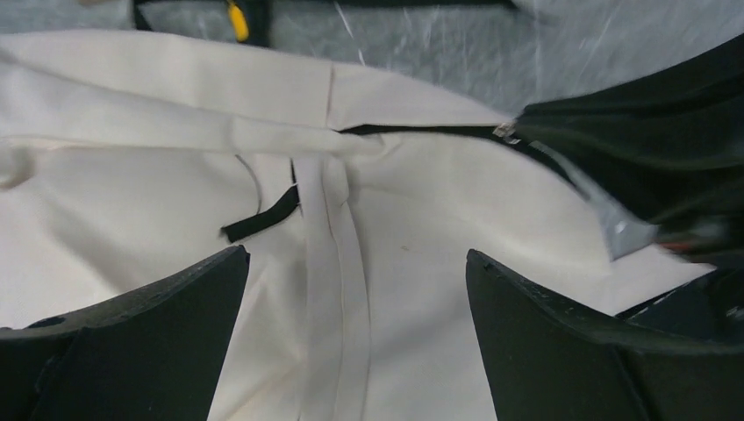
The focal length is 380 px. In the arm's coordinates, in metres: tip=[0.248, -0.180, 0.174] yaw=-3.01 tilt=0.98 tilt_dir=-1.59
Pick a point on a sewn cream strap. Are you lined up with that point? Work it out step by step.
Sewn cream strap: at (333, 264)
Spot straight below the gripper: (339, 253)
Error right in the picture ≈ -0.003 m
Error up in the picture ≈ -0.006 m
Picture right, in the arm's axes = (cos(yaw), sin(yaw)) = (cos(-3.01), sin(-3.01)) = (-0.991, -0.131)
Picture up, in the arm's axes = (-sin(yaw), cos(yaw)) = (0.131, -0.991)
Move = error right × picture right + error up × picture up = -0.003 × (-0.991, -0.131) + (-0.006) × (0.131, -0.991) = (0.002, 0.006) m
New position = tip + move = (0.248, -0.180) + (0.002, 0.006) = (0.250, -0.174) m
Distance to move = √(0.002² + 0.006²) = 0.006 m
Lined up (within 0.02 m)? 0.006 < 0.02, so yes
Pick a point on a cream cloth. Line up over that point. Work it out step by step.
Cream cloth: at (175, 202)
Spot straight below the gripper: (339, 253)
Error right in the picture ≈ -0.084 m
Error up in the picture ≈ 0.026 m
Picture right, in the arm's axes = (cos(yaw), sin(yaw)) = (cos(-3.01), sin(-3.01)) = (-0.991, -0.131)
Picture up, in the arm's axes = (-sin(yaw), cos(yaw)) = (0.131, -0.991)
Move = error right × picture right + error up × picture up = -0.084 × (-0.991, -0.131) + 0.026 × (0.131, -0.991) = (0.087, -0.015) m
New position = tip + move = (0.248, -0.180) + (0.087, -0.015) = (0.335, -0.195) m
Distance to move = √(0.087² + (-0.015)²) = 0.088 m
Lined up already (within 0.02 m)? 0.088 ≥ 0.02, so no
